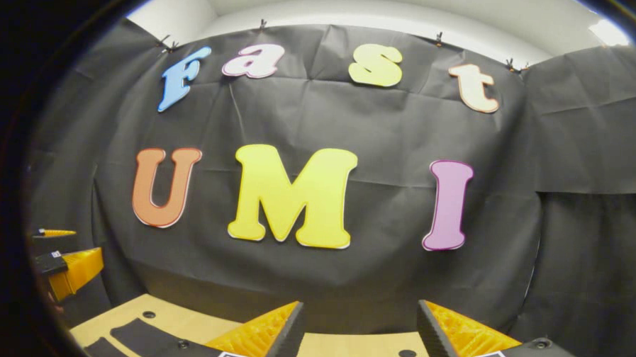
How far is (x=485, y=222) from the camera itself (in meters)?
0.56

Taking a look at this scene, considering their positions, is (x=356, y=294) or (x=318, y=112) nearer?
(x=356, y=294)

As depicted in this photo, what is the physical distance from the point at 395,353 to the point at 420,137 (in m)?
0.73

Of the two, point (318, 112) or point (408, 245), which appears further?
point (318, 112)

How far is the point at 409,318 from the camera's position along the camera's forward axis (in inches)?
21.12

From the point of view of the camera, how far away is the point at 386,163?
0.60 meters

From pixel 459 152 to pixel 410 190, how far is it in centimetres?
22.3

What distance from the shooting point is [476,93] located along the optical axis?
64.0cm

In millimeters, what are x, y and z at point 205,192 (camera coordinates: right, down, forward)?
(-325, 32, 598)

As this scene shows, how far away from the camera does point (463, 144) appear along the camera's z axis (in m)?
0.60

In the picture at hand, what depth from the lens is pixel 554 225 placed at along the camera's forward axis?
45.1 cm

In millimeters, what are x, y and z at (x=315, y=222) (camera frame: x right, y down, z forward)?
(-9, 126, 566)

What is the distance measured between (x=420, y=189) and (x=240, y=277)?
580 mm

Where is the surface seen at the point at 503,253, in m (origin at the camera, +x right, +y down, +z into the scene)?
(0.614, 0.264, 0.529)

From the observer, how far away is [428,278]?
0.54 meters

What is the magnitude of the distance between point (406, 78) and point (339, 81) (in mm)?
231

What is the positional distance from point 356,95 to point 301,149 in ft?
0.84

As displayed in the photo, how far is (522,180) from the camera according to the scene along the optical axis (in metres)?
0.57

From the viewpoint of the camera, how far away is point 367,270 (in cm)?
54.1

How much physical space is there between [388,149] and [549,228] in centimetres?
68.6
